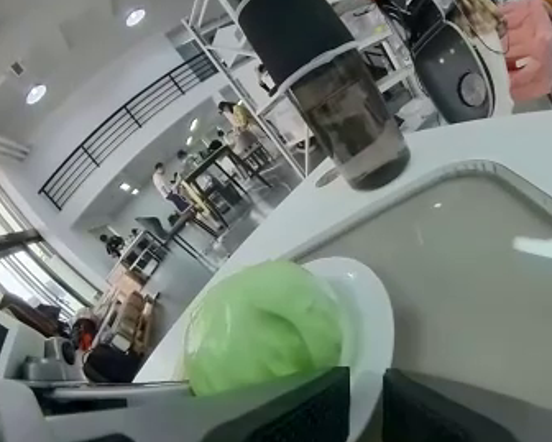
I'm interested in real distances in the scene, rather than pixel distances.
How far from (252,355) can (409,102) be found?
3067 millimetres

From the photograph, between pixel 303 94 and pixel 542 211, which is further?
pixel 303 94

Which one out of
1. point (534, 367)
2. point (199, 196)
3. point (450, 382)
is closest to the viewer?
point (534, 367)

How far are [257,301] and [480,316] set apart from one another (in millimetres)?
111

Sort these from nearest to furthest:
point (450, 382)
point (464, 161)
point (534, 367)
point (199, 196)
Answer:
point (534, 367), point (450, 382), point (464, 161), point (199, 196)

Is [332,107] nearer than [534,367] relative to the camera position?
No

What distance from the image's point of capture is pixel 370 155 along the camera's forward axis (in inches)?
9.52

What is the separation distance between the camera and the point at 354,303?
0.12m

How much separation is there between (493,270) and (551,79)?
1938 millimetres

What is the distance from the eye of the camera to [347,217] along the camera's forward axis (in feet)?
0.80

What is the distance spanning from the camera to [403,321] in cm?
11.8

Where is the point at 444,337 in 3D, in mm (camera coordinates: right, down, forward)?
(78, 57, 92)

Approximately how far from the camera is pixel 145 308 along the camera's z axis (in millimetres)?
2906

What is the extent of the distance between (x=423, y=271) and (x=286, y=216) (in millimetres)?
276

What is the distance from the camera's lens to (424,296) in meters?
0.12

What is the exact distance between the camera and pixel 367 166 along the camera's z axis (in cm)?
25.2

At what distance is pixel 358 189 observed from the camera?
0.28 m

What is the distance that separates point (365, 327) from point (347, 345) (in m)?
0.01

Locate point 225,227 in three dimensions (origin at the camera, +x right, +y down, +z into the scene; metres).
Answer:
(-0.606, 0.076, 3.172)

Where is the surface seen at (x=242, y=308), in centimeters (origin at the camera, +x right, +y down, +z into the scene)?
(-1.8, 4.2, 12.3)

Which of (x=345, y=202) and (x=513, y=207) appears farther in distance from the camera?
(x=345, y=202)

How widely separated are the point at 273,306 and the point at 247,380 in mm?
38

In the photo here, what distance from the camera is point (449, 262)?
0.12 meters
